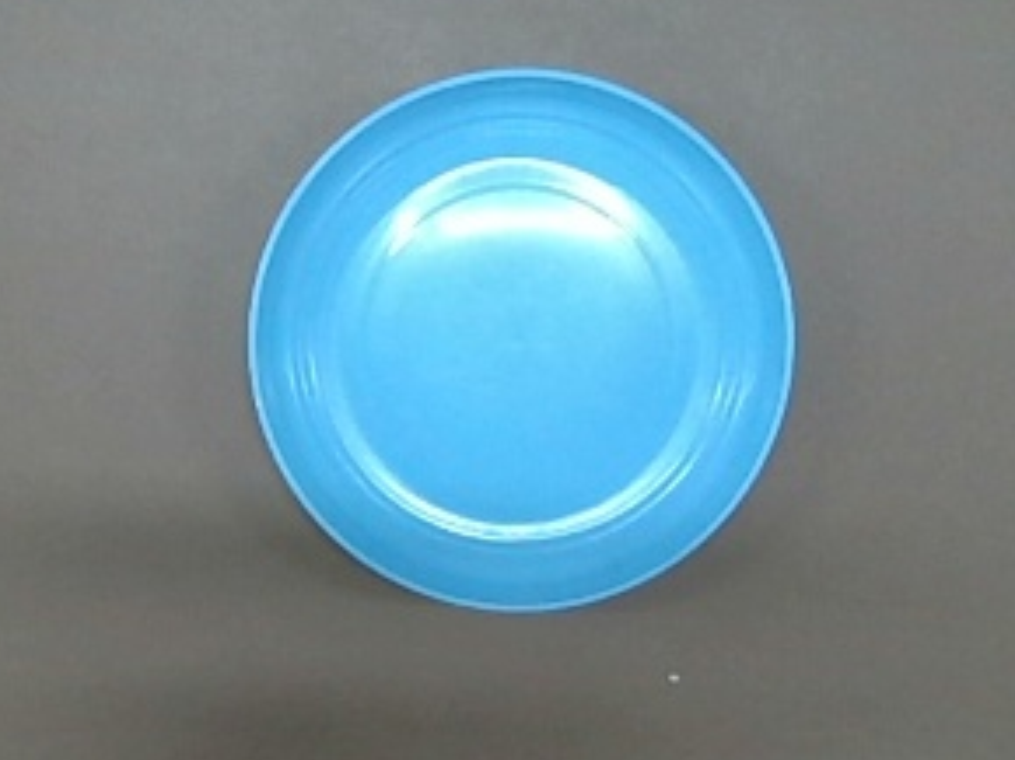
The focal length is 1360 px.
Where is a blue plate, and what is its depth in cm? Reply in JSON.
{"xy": [516, 341], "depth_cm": 51.2}
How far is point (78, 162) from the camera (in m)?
0.515
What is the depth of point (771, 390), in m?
0.497
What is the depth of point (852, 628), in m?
0.527
